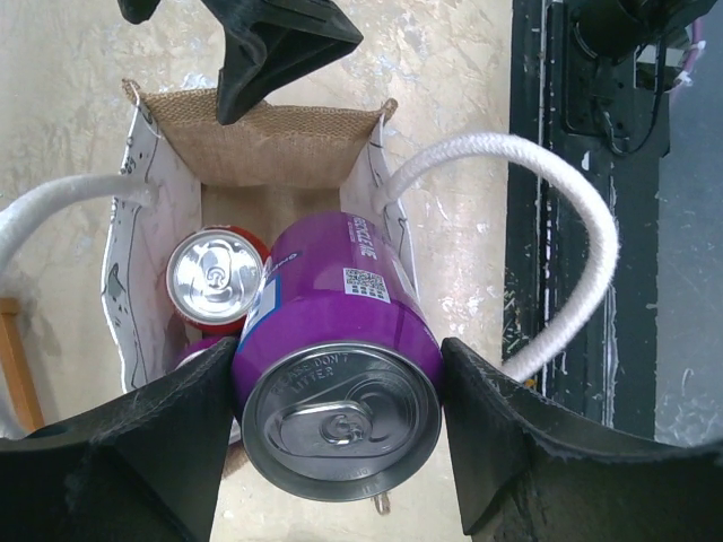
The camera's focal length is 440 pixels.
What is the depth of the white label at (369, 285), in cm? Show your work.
True size ≈ 1.3 cm
Edges: (345, 280), (386, 289)
Size in the image = √((386 - 345)² + (289 - 280)²) = 42 px
Depth = focal length · true size / size in the image = 440 · 1.3 / 42 = 13.6 cm
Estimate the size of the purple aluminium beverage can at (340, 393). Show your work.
True size ≈ 10.8 cm
Edges: (316, 215), (355, 499)
Size in the image = √((355 - 316)² + (499 - 215)²) = 287 px
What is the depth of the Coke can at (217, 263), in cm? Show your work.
True size ≈ 5.9 cm
Edges: (193, 324), (233, 227)
Size in the image = √((233 - 193)² + (324 - 227)²) = 105 px
Depth = focal length · true size / size in the image = 440 · 5.9 / 105 = 24.7 cm
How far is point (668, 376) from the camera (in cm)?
41.0
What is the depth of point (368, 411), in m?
0.119
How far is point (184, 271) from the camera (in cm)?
24.7
